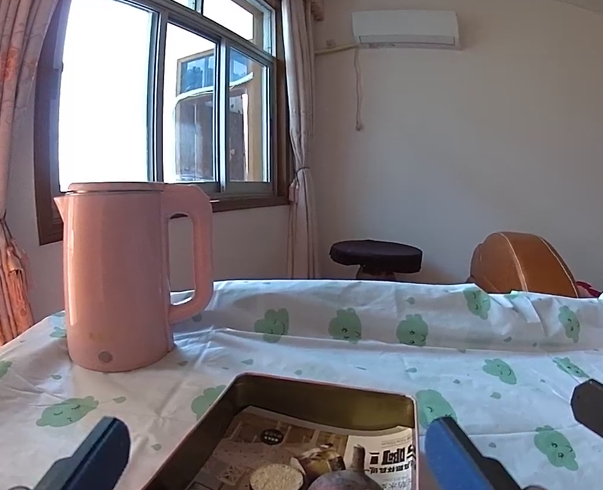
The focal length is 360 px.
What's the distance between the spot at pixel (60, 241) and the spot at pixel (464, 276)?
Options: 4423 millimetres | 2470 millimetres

2470 millimetres

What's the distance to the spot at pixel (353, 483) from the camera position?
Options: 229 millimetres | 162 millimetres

162 millimetres

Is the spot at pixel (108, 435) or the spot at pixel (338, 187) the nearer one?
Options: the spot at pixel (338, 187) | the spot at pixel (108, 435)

the spot at pixel (108, 435)

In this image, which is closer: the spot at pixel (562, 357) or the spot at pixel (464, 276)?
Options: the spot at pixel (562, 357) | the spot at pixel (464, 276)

the spot at pixel (562, 357)

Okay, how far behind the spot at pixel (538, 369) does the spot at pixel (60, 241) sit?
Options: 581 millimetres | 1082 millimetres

581 millimetres

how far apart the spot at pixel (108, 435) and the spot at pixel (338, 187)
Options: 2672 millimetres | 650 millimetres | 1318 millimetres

2672 millimetres

